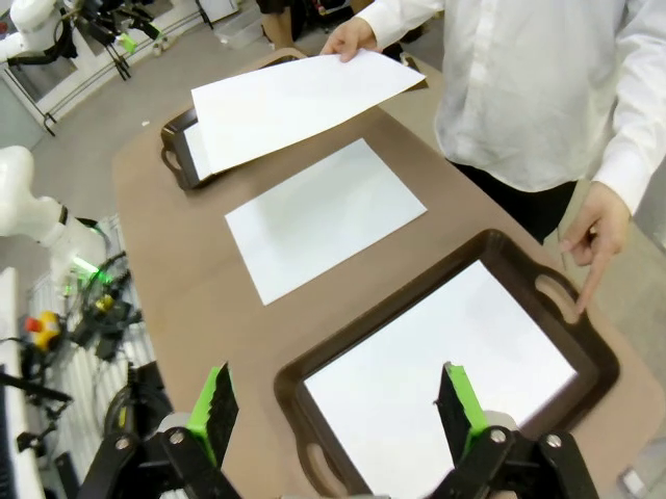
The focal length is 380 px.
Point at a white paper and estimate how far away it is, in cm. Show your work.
Position in the image: (348, 202)
Opposite edges: (245, 260), (393, 175)
Apparent size = √((393 − 245)² + (260 − 175)²) = 171 px
True size ≈ 29.0 cm
Distance = focal length × true size / apparent size = 380 × 29.0 / 171 = 64.4 cm
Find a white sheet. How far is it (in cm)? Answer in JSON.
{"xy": [376, 392], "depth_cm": 45.9}
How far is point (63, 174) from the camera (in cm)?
261.8
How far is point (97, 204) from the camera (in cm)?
225.2
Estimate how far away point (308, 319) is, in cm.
53.6
